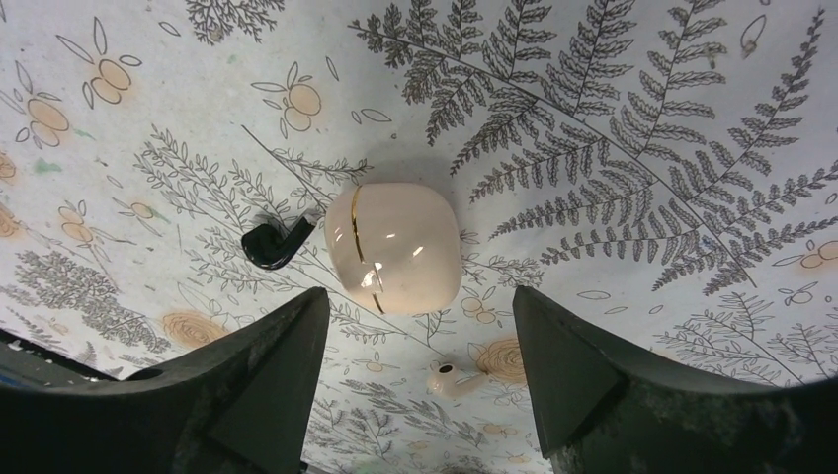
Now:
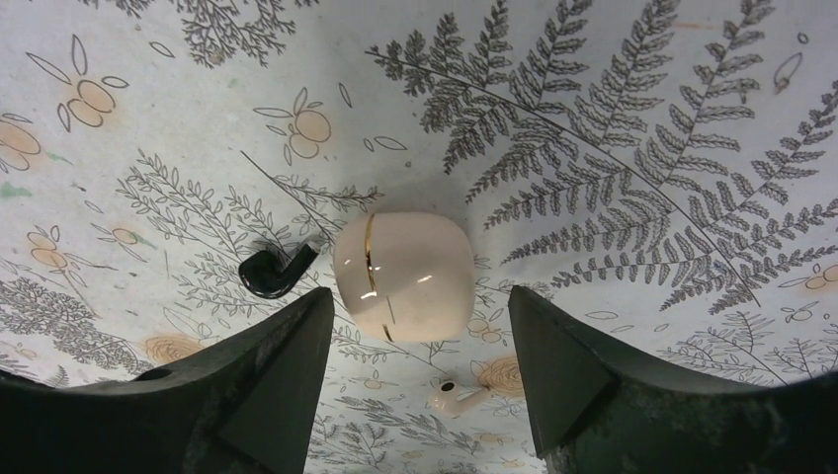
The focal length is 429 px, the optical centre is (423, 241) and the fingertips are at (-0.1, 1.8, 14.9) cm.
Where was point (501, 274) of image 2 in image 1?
[490, 249]
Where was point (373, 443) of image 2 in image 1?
[378, 432]
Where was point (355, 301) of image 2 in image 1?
[349, 276]
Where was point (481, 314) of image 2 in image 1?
[474, 292]
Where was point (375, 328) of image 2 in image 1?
[371, 304]
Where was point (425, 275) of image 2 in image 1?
[414, 250]
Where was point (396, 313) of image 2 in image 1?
[389, 290]
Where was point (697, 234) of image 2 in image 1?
[681, 207]
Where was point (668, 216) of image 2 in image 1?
[650, 188]
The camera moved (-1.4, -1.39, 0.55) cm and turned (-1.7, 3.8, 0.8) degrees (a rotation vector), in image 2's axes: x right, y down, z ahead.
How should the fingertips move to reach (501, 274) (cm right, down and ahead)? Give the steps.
Same point in image 1: (490, 249)
Lens distortion: small
Without the rotation = (490, 249) rotated by (1.7, -3.8, -0.8) degrees = (461, 236)
Disparity in x = 461 - 501 = -40 px
Pixels from centre = 461 - 423 = 38 px
Depth = (focal length × move right - pixels from centre × move ahead) / disparity = (429 × (-1.4) - 38 × 0.55) / (-40) = (-600.6 - 20.9) / (-40) = -621.5 / (-40) = 15.5 cm
Right of the camera = (x - centre x) × depth / focal length = (501 - 423) × 15.5 / 429 = 2.8 cm
Down from the camera = (y - centre y) × depth / focal length = (274 - 241) × 15.5 / 429 = 1.2 cm
Offset = (right, down, depth) - fingertips = (2.8, 1.2, 15.5) - (-0.1, 1.8, 14.9) = (2.9, -0.6, 0.6) cm
Between the fingers? maybe
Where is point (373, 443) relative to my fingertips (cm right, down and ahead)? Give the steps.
Same point in image 1: (378, 432)
Lens distortion: small
Without the rotation = (378, 432) rotated by (1.7, -3.8, -0.8) degrees = (352, 419)
Disparity in y = 419 - 443 = -24 px
Pixels from centre = 419 - 241 = 178 px
Depth = (focal length × move down - pixels from centre × move ahead) / disparity = (429 × (-1.39) - 178 × 0.55) / (-24) = (-596.31 - 97.9) / (-24) = -694.21 / (-24) = 28.9 cm
Right of the camera = (x - centre x) × depth / focal length = (373 - 423) × 28.9 / 429 = -3.4 cm
Down from the camera = (y - centre y) × depth / focal length = (443 - 241) × 28.9 / 429 = 13.6 cm
Offset = (right, down, depth) - fingertips = (-3.4, 13.6, 28.9) - (-0.1, 1.8, 14.9) = (-3.3, 11.8, 14.0) cm
Between the fingers? no
